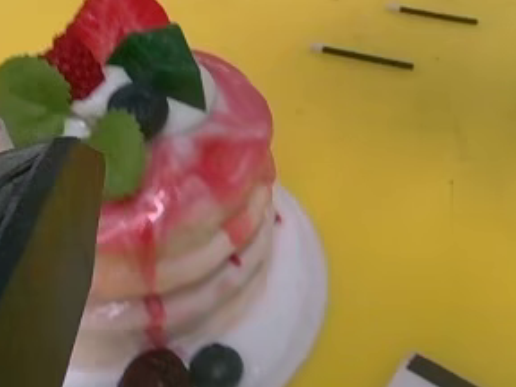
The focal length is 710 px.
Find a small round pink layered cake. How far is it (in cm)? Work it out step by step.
Position in the image: (185, 242)
Edge pixels: (164, 344), (220, 59)
Apparent size = √((220 − 164)² + (344 − 59)²) = 290 px
Actual size ≈ 7.9 cm
Distance = focal length × actual size ÷ apparent size = 710 × 7.9 ÷ 290 = 19.3 cm
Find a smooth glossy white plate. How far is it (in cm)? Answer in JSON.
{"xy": [276, 332], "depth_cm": 20.4}
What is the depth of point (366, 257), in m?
0.243
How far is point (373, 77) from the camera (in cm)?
33.2
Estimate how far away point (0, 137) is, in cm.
16.7
